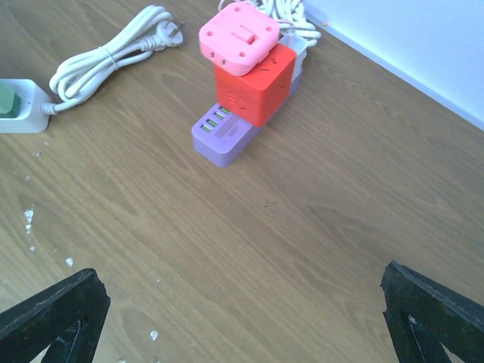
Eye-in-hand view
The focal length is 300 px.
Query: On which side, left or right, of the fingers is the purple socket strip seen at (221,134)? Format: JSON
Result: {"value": "left"}
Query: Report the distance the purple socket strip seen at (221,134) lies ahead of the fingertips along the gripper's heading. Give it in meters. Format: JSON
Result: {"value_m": 0.229}
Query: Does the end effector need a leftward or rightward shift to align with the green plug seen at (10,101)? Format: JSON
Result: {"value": "left"}
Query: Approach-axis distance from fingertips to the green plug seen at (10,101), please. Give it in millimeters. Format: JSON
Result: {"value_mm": 233}
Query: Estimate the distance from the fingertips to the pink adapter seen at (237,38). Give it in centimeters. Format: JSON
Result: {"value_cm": 22.8}
